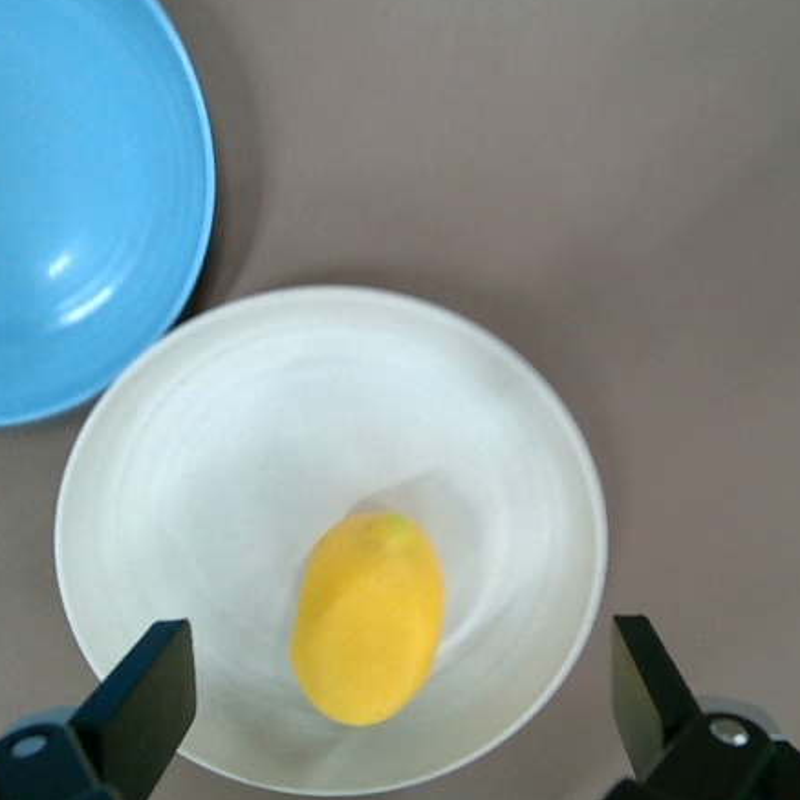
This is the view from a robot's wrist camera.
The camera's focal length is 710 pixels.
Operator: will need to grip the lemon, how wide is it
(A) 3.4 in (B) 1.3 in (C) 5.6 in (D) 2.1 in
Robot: D
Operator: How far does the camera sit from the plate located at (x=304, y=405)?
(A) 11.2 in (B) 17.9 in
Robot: A
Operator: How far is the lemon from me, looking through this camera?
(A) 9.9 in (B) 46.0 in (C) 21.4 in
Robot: A
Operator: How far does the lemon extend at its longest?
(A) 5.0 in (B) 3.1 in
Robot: B
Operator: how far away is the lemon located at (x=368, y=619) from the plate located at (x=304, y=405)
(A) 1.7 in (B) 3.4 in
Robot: B
